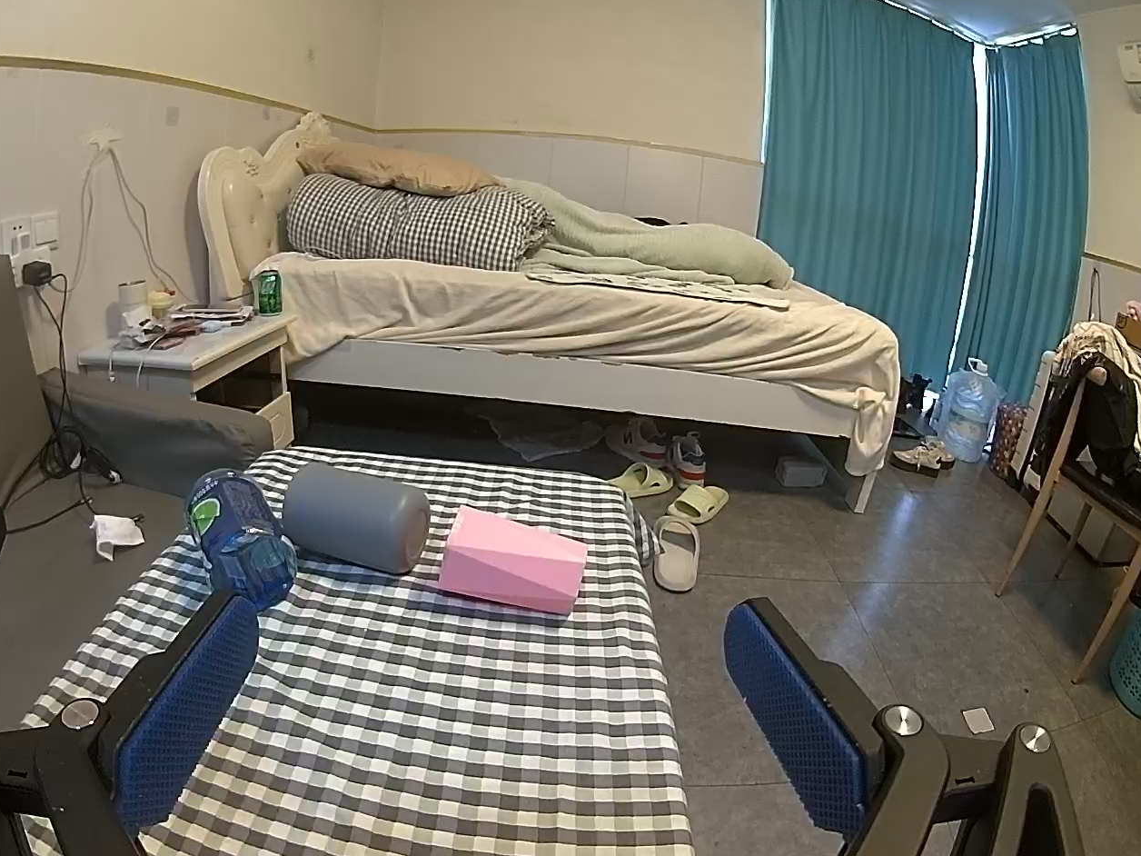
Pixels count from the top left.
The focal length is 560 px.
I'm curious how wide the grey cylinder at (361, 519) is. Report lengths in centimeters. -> Just about 6.8 cm.
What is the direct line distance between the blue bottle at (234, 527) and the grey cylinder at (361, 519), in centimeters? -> 9.5 cm
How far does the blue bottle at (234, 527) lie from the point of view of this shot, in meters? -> About 0.349 m from the camera.
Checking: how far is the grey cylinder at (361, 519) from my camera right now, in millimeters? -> Maybe 402 mm.
